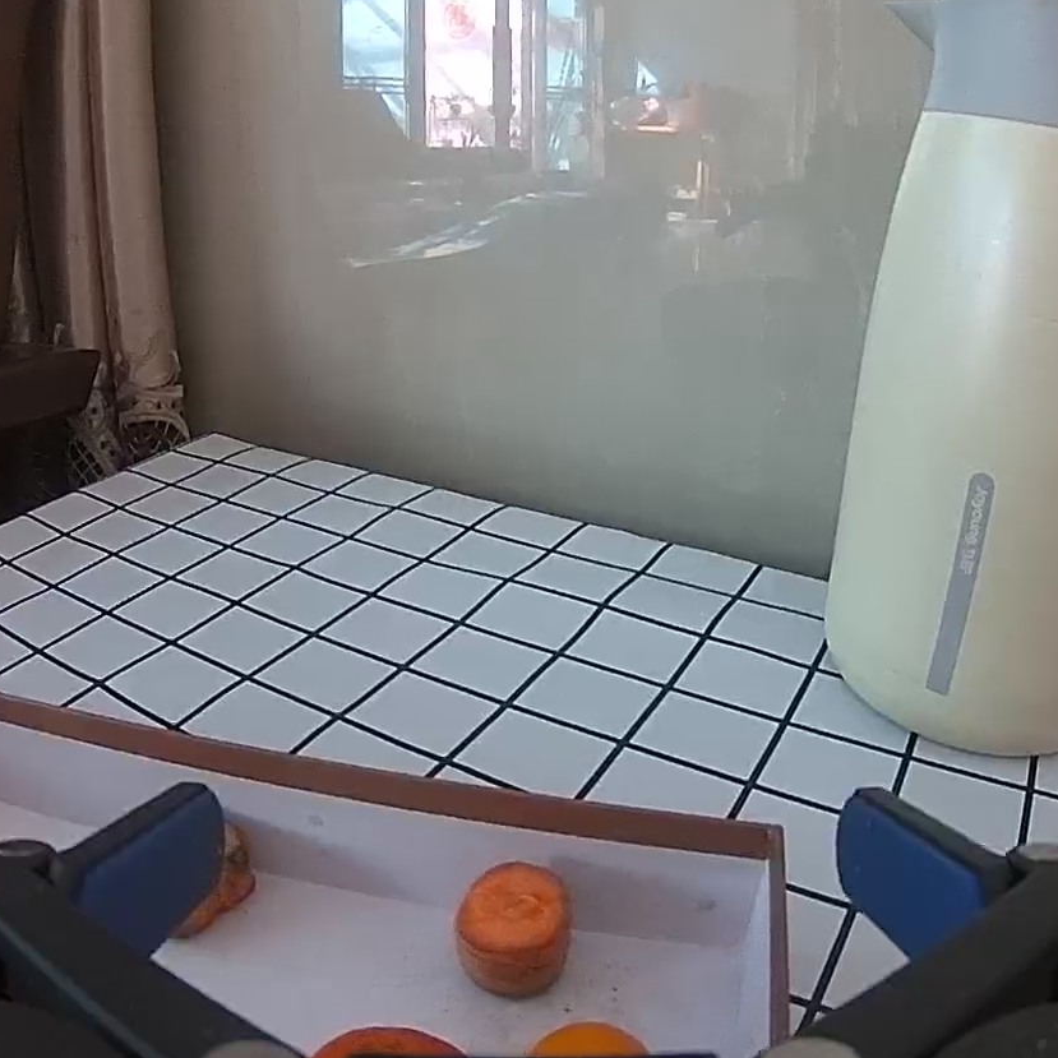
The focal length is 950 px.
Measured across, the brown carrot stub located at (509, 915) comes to 1.1 inches.
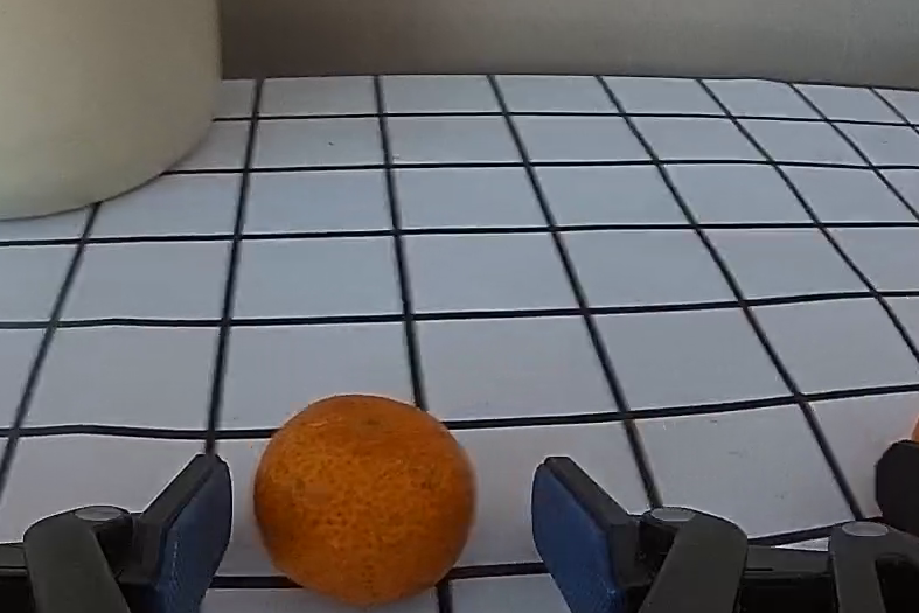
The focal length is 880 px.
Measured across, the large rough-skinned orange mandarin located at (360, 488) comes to 1.3 inches.
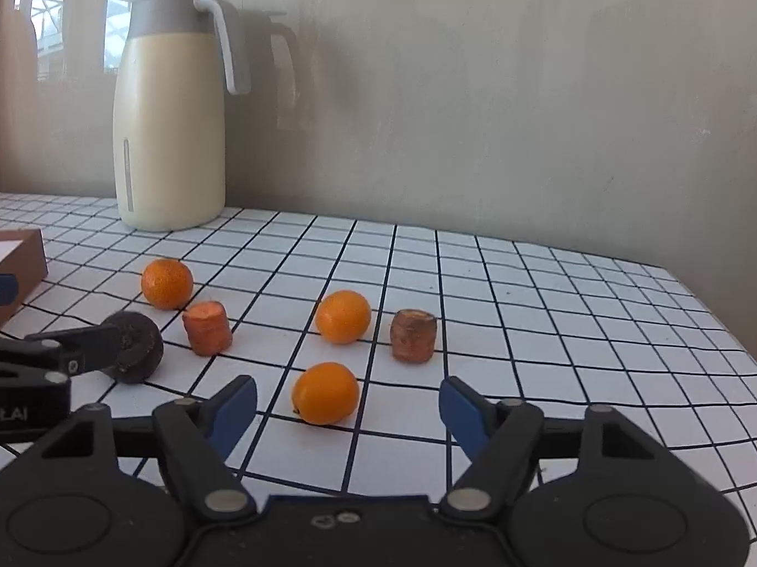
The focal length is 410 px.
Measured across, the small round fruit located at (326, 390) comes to 1.3 inches.
